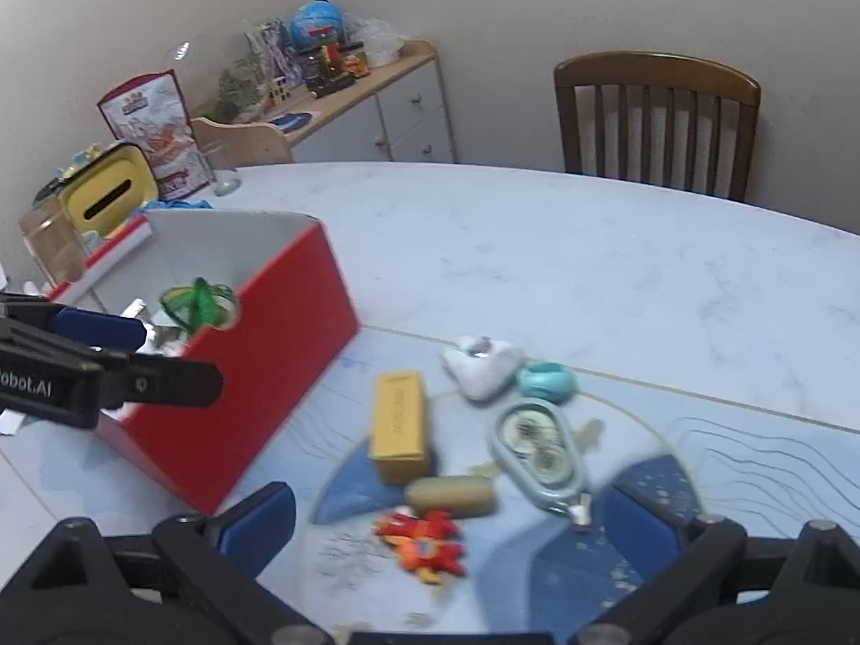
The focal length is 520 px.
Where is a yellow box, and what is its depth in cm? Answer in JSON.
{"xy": [400, 427], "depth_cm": 31.9}
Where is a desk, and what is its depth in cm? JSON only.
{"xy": [709, 284], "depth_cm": 41.2}
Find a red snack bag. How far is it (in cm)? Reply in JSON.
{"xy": [151, 130], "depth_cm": 68.1}
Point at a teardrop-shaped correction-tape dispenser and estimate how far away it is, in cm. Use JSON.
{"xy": [538, 451], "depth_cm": 31.1}
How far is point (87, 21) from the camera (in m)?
0.619
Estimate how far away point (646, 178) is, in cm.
109.8
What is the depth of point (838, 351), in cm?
33.4
